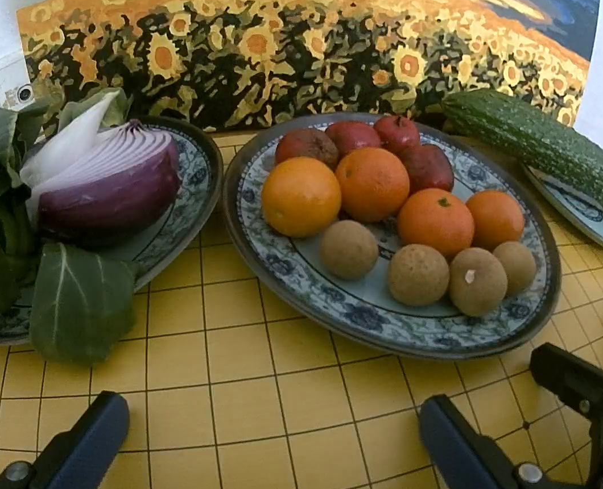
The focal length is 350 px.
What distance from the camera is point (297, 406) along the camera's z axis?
0.356ft

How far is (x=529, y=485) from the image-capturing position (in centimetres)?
5.0

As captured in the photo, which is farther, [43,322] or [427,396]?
[427,396]

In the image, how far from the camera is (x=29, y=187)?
0.11 meters

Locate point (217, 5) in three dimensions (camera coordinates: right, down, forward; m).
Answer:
(-0.049, -0.158, 0.182)

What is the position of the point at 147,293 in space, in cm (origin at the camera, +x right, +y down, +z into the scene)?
(-6.5, 2.0, 13.7)

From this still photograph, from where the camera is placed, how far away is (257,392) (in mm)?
111

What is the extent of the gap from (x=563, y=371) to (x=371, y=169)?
0.12 metres

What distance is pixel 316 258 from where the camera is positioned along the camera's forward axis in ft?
0.48

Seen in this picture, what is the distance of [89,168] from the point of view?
110 millimetres

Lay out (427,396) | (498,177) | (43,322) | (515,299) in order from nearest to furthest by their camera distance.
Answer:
(43,322) < (427,396) < (515,299) < (498,177)

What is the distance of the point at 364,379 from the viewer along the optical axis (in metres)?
0.12

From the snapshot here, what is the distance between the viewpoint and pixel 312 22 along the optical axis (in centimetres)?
20.1

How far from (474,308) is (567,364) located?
4.7cm

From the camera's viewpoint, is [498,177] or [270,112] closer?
[498,177]

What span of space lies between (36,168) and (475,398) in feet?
0.66

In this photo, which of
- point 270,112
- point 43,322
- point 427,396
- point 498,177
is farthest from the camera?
point 270,112

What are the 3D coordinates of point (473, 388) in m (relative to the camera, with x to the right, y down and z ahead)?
(0.069, 0.054, 0.116)

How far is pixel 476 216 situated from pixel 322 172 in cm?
7.6

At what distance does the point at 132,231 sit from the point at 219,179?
51mm

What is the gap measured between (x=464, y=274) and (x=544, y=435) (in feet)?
0.26

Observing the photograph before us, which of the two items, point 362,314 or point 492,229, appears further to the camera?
point 492,229

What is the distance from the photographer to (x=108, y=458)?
2.95 inches
